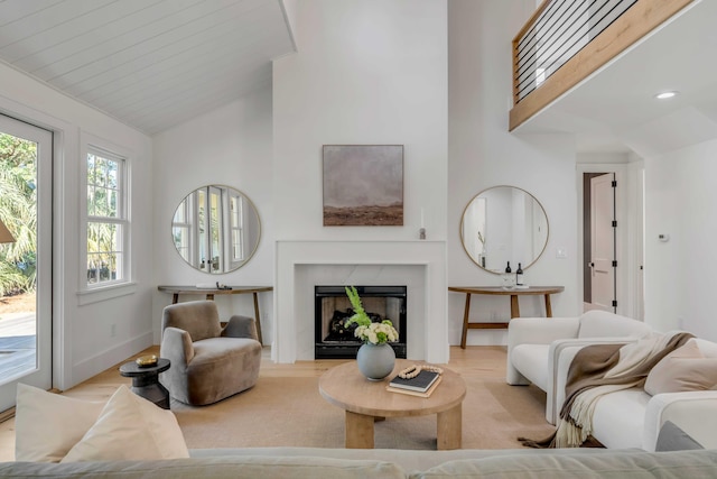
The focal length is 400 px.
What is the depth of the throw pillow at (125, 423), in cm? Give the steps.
Endpoints: (61, 460), (190, 456)
Actual size ≈ 32.7 cm
Size in the image = sqrt((190 - 61)^2 + (460 - 456)^2) = 129 px
Distance from the camera = focal length * actual size / size in the image = 400 * 32.7 / 129 = 101.4 cm
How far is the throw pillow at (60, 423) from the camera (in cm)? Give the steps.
Endpoints: (16, 404), (105, 404)
Actual size ≈ 23.0 cm
Size in the image = 105 - 16 = 89 px
Distance from the camera = focal length * actual size / size in the image = 400 * 23.0 / 89 = 103.4 cm
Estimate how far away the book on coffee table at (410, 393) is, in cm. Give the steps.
Endpoints: (386, 389), (442, 380)
Actual size ≈ 31.8 cm
Size in the image = sqrt((442 - 386)^2 + (389 - 380)^2) = 57 px
Distance from the camera = focal length * actual size / size in the image = 400 * 31.8 / 57 = 223.2 cm
